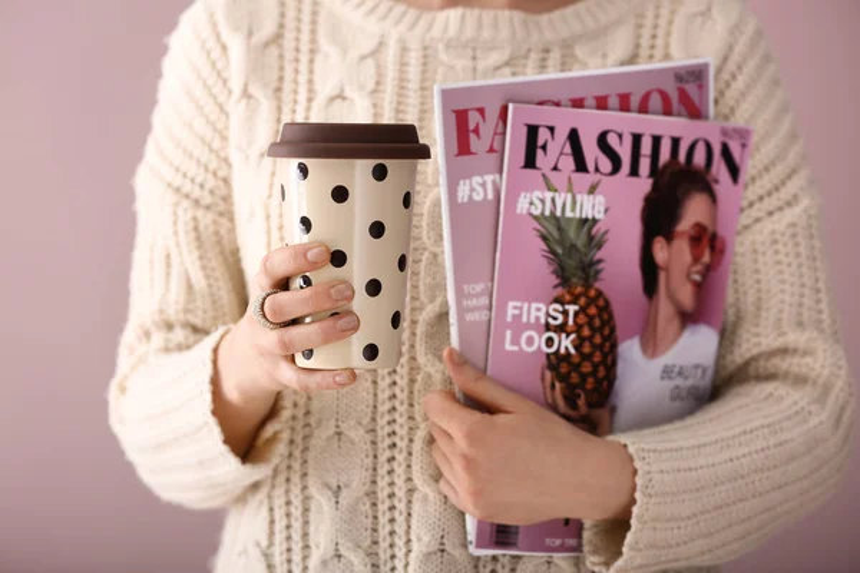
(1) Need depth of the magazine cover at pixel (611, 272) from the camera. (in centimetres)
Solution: Seen from the camera, the magazine cover at pixel (611, 272) lies at a depth of 94.1 centimetres.
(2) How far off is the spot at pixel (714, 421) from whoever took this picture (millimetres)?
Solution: Along the camera's viewing axis, the spot at pixel (714, 421) is 955 millimetres out.
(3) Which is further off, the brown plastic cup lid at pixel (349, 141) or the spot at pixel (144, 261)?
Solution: Between the brown plastic cup lid at pixel (349, 141) and the spot at pixel (144, 261), the one lying at greater depth is the spot at pixel (144, 261).
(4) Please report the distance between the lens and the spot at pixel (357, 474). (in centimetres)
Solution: The spot at pixel (357, 474) lies at roughly 97.0 centimetres from the camera.
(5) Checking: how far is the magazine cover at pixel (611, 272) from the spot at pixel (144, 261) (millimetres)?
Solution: distance from the magazine cover at pixel (611, 272) to the spot at pixel (144, 261) is roughly 336 millimetres
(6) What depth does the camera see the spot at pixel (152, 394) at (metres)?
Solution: The spot at pixel (152, 394) has a depth from the camera of 0.978 metres.
